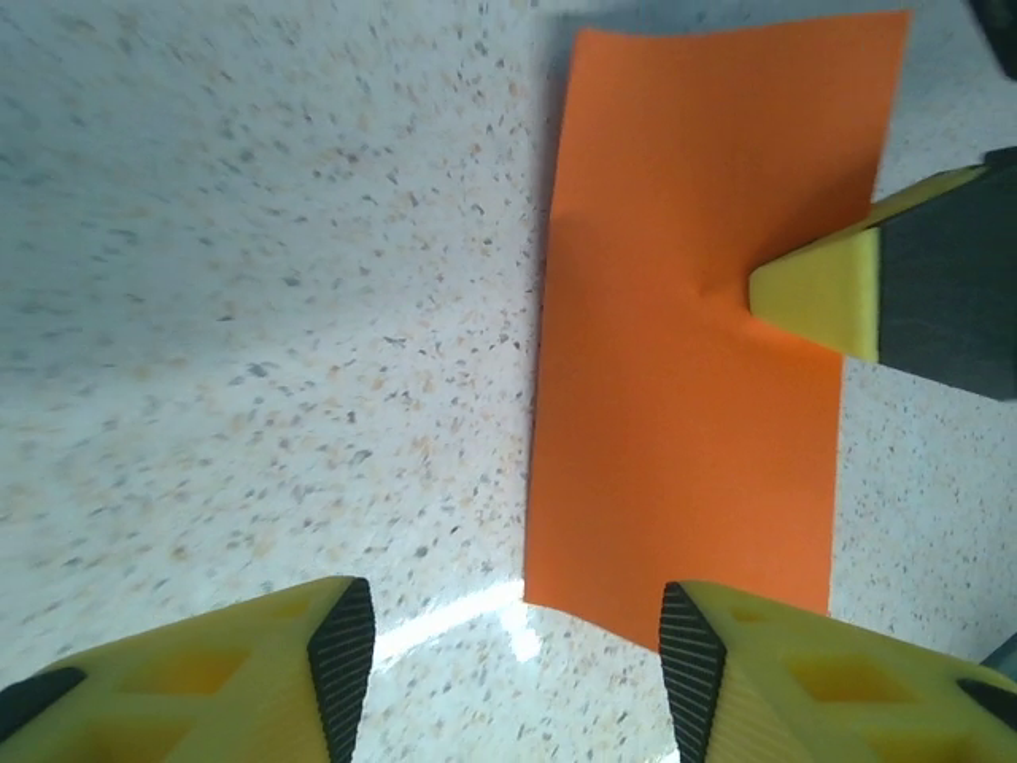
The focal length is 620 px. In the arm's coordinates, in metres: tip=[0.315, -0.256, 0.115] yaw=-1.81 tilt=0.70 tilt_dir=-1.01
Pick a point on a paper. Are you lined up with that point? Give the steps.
Paper: at (701, 320)
Where the gripper would land if lowered straight down: (343, 497)
Offset right in the image ~ 0.102 m
Offset up in the image ~ 0.054 m
Image right, in the arm's axes = (cos(yaw), sin(yaw)) = (cos(-1.81), sin(-1.81)) = (-0.237, -0.972)
Image up, in the arm's axes = (-sin(yaw), cos(yaw)) = (0.972, -0.237)
Move = offset right * image right + offset up * image up = 0.102 * (-0.237, -0.972) + 0.054 * (0.972, -0.237) = (0.028, -0.112) m
Target = tip + move = (0.315, -0.256) + (0.028, -0.112) = (0.343, -0.368) m
Distance to move = sqrt(0.028**2 + (-0.112)**2) = 0.115 m
Lined up (within 0.02 m)? 0.115 >= 0.02, so no
